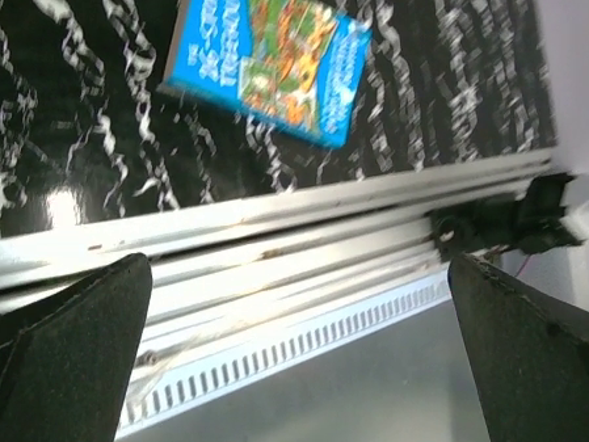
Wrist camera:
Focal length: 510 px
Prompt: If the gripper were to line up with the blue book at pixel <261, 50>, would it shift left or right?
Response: Left.

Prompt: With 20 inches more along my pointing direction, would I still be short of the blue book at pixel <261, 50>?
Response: No.

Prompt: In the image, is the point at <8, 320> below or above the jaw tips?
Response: Below.

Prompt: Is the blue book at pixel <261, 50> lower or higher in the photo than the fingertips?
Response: Higher.

